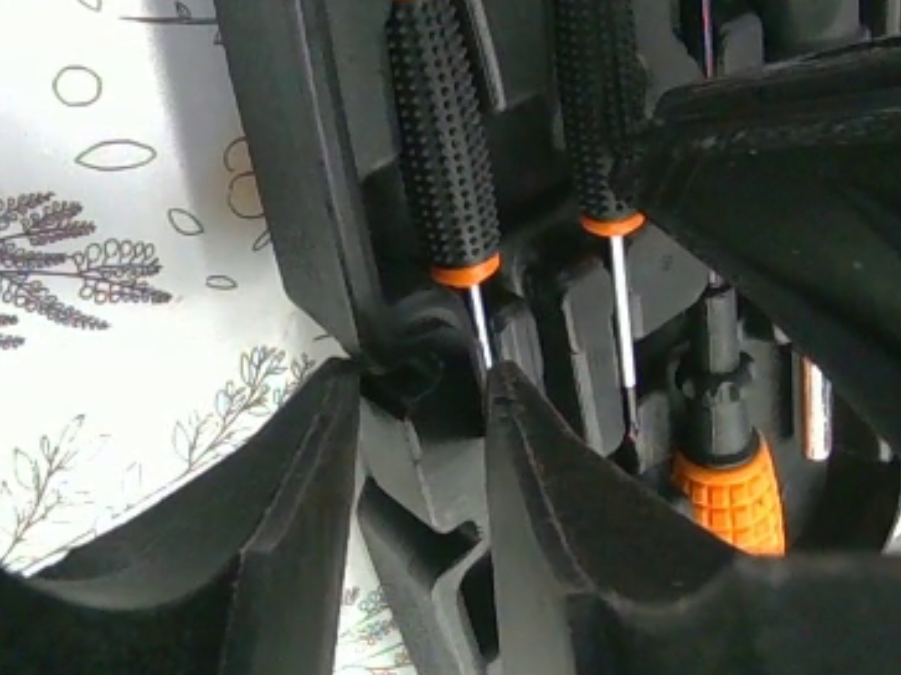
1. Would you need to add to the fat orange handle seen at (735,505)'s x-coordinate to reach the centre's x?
no
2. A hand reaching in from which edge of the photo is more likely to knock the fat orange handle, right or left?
right
